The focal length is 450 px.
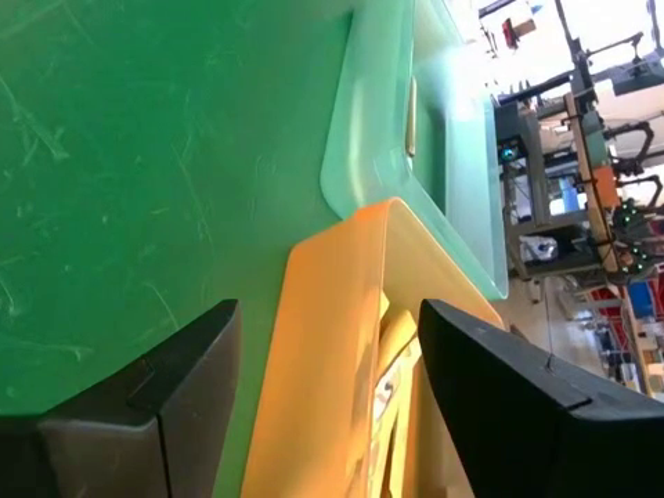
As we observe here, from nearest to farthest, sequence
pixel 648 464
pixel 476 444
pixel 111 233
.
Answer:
pixel 648 464 → pixel 476 444 → pixel 111 233

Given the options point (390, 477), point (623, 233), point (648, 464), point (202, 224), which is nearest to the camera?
point (648, 464)

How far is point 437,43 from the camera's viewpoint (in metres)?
0.527

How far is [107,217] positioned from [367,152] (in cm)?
16.1

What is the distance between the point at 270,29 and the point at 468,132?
0.286m

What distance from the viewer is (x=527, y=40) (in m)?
4.293

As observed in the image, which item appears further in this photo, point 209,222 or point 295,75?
point 295,75

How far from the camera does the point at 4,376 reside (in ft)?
0.433

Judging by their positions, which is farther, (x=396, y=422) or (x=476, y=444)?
(x=396, y=422)

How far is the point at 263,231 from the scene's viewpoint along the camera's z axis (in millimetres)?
247

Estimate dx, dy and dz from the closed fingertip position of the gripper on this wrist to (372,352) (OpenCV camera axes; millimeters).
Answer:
(14, 25, 81)

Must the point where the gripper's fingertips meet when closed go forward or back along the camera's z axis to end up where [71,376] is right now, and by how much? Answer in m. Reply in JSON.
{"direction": "forward", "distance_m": 0.039}

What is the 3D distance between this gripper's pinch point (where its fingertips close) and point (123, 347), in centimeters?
10.2

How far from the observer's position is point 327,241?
0.795 feet

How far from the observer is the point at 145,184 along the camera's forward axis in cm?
18.9

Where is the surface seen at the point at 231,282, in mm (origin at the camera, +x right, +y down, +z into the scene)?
(-50, 17, 219)

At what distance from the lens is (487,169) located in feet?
1.495

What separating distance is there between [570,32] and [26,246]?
5043 mm

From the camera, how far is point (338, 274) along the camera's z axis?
224 millimetres

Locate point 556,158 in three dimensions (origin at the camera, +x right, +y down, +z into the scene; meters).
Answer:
(1.996, -0.810, 4.147)

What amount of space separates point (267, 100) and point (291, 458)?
200mm

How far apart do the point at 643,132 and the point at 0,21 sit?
5456mm

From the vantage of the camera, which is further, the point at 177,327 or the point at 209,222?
the point at 209,222

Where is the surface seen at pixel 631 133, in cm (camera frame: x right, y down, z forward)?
(289.3, -112.1, 453.8)

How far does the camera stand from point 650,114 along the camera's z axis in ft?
14.458

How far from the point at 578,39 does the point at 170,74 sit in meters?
4.972

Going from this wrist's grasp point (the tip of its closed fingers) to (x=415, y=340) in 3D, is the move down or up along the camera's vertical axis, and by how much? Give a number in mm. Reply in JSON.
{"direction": "down", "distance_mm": 51}
